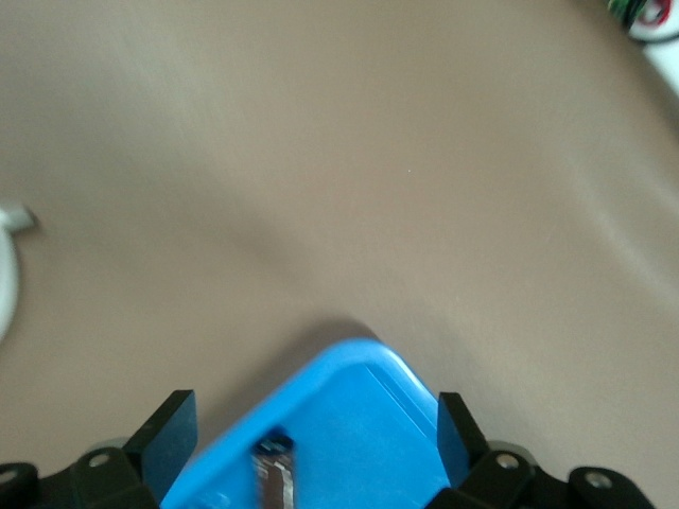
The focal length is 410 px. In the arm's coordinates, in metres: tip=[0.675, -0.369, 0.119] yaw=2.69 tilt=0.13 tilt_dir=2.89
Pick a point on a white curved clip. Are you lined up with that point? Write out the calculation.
White curved clip: at (15, 217)
Spot straight below the gripper: (305, 337)
Error right in the picture ≈ -0.179 m
Error up in the picture ≈ 0.084 m
Picture right, in the arm's axes = (cos(yaw), sin(yaw)) = (cos(2.69), sin(2.69)) = (-0.900, 0.436)
Picture up, in the arm's axes = (-sin(yaw), cos(yaw)) = (-0.436, -0.900)
Move = error right × picture right + error up × picture up = -0.179 × (-0.900, 0.436) + 0.084 × (-0.436, -0.900) = (0.124, -0.154) m
New position = tip + move = (0.675, -0.369) + (0.124, -0.154) = (0.799, -0.523) m
Length of the move = √(0.124² + (-0.154)²) = 0.198 m
Lined up (within 0.02 m)? 0.198 ≥ 0.02, so no
